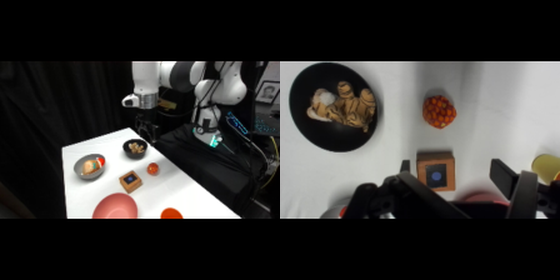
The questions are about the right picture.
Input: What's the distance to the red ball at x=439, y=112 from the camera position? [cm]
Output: 31.2
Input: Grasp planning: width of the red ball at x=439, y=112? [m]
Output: 0.068
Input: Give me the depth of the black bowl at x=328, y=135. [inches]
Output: 13.7
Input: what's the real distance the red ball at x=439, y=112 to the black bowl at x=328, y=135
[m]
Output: 0.258
